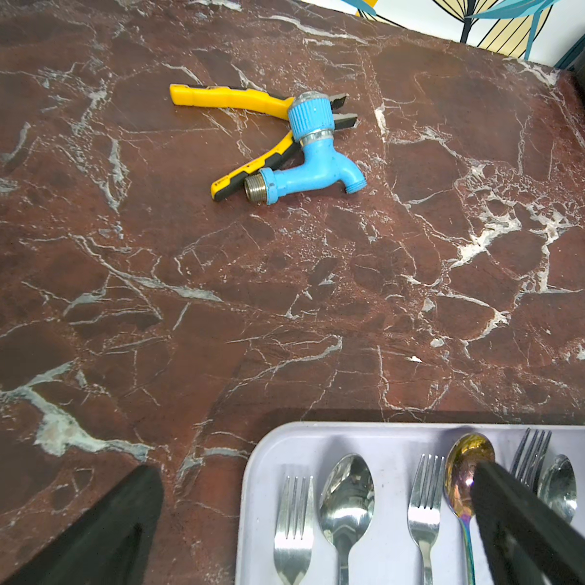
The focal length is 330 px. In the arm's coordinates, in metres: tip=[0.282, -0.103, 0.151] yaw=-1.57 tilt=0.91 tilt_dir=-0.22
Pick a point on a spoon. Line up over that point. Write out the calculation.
Spoon: at (347, 498)
Spot straight below the gripper: (261, 458)
Error right in the picture ≈ 0.052 m
Error up in the picture ≈ -0.021 m
Picture right, in the arm's axes = (cos(yaw), sin(yaw)) = (cos(-1.57), sin(-1.57)) = (0.001, -1.000)
Picture up, in the arm's axes = (-sin(yaw), cos(yaw)) = (1.000, 0.001)
Move = error right × picture right + error up × picture up = 0.052 × (0.001, -1.000) + (-0.021) × (1.000, 0.001) = (-0.021, -0.052) m
Goal = tip + move = (0.282, -0.103) + (-0.021, -0.052) = (0.261, -0.155) m
Length of the move = √((-0.021)² + (-0.052)²) = 0.056 m
Lined up already (within 0.02 m)? 0.056 ≥ 0.02, so no
